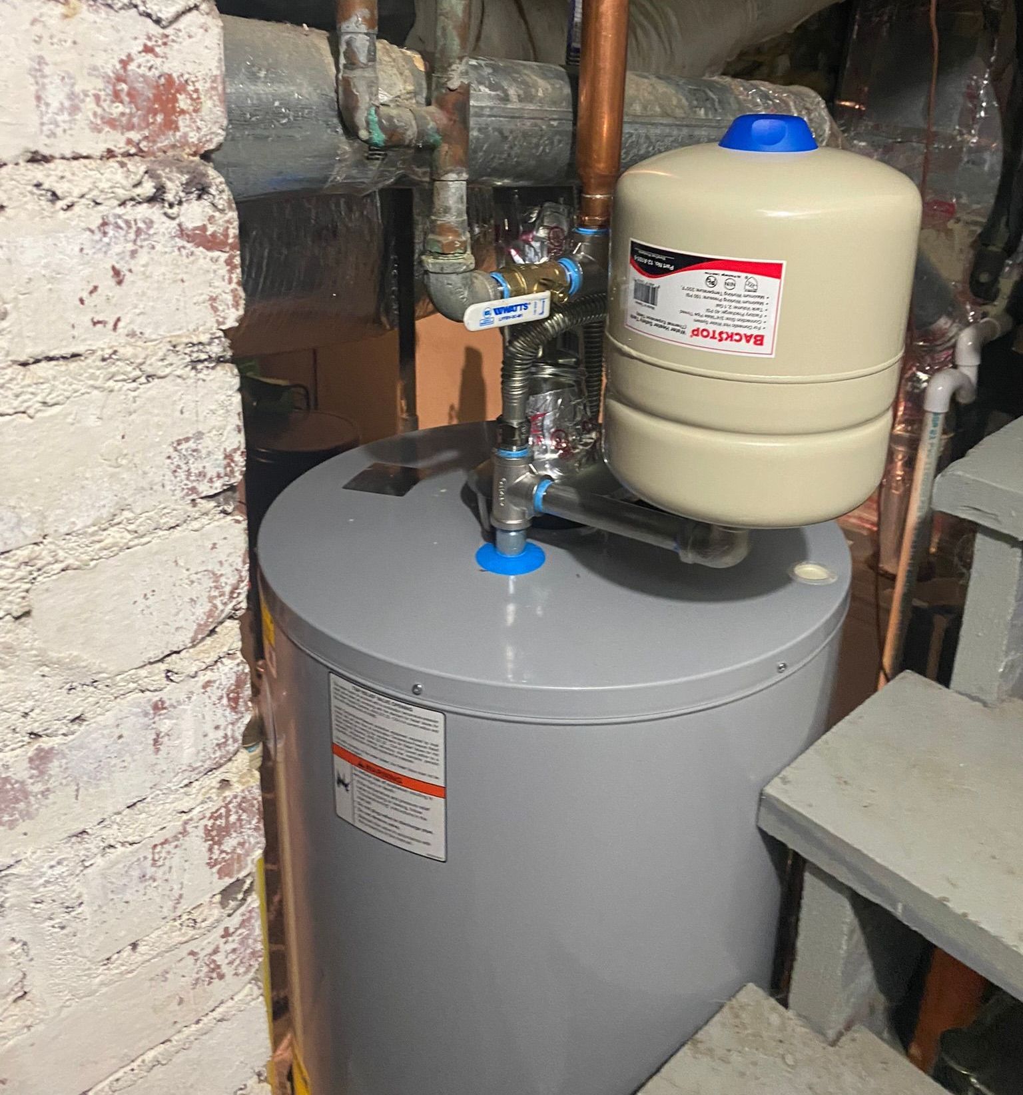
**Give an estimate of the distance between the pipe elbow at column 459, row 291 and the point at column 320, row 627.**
0.9 feet

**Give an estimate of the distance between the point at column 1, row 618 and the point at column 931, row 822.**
2.4 feet

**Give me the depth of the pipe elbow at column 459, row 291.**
4.1 feet

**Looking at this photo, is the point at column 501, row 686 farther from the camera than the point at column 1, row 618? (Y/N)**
Y

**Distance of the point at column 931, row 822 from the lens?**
4.3 feet

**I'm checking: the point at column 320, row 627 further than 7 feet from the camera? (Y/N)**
N

